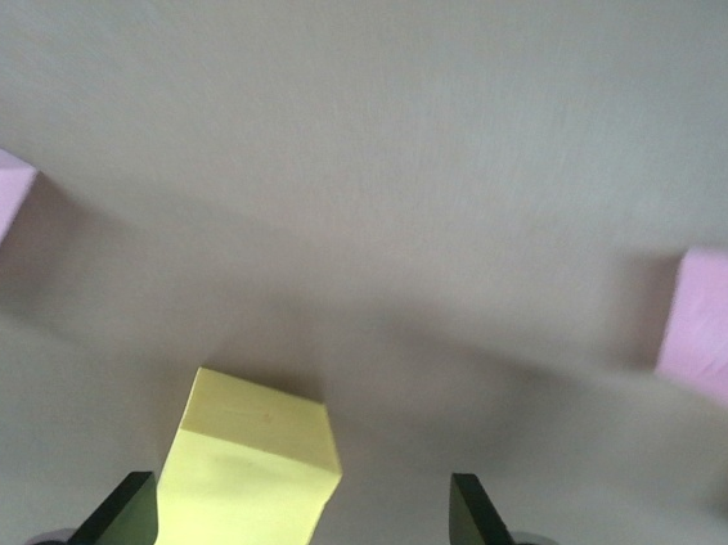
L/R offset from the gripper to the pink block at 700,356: Right: 18.5 cm
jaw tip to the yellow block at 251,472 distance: 2.3 cm
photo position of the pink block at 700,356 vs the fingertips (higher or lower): Higher
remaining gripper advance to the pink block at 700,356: 7.5 cm
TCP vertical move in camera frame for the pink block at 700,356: Up
